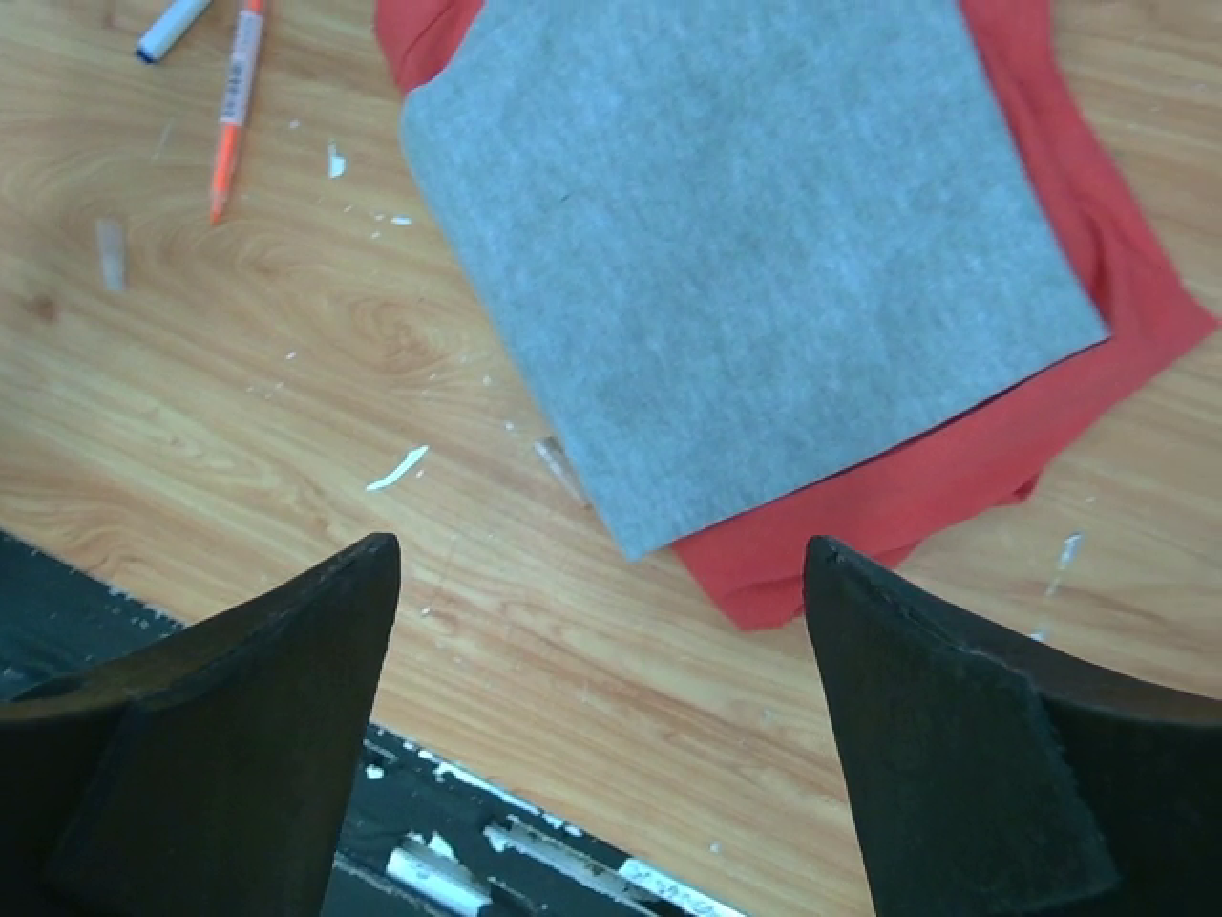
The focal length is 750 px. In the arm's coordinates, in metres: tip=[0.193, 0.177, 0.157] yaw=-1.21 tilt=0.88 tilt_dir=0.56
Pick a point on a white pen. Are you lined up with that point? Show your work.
White pen: at (163, 33)
Going straight down, the gripper lands at: (662, 506)
Gap right in the image ~ -0.233 m
Gap up in the image ~ 0.208 m
Image right, in the arm's axes = (cos(yaw), sin(yaw)) = (cos(-1.21), sin(-1.21)) = (0.353, -0.936)
Image up, in the arm's axes = (-sin(yaw), cos(yaw)) = (0.936, 0.353)
Move = gap right * image right + gap up * image up = -0.233 * (0.353, -0.936) + 0.208 * (0.936, 0.353) = (0.112, 0.292) m
Goal = tip + move = (0.193, 0.177) + (0.112, 0.292) = (0.305, 0.469) m
Distance to move = sqrt(0.112**2 + 0.292**2) = 0.313 m
Lined up (within 0.02 m)? 0.313 >= 0.02, so no
